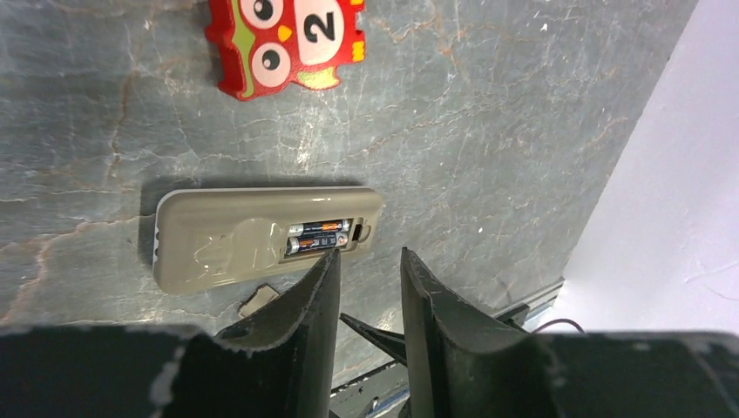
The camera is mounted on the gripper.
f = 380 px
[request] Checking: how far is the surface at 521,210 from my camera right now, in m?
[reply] 0.472 m or so.
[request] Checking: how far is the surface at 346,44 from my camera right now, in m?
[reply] 0.175 m or so.
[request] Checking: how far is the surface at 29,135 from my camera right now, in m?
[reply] 0.127 m or so.
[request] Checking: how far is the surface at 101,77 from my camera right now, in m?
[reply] 0.134 m or so.
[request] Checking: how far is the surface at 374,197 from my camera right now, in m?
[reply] 0.238 m or so.
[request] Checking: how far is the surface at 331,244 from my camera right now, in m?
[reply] 0.224 m or so.
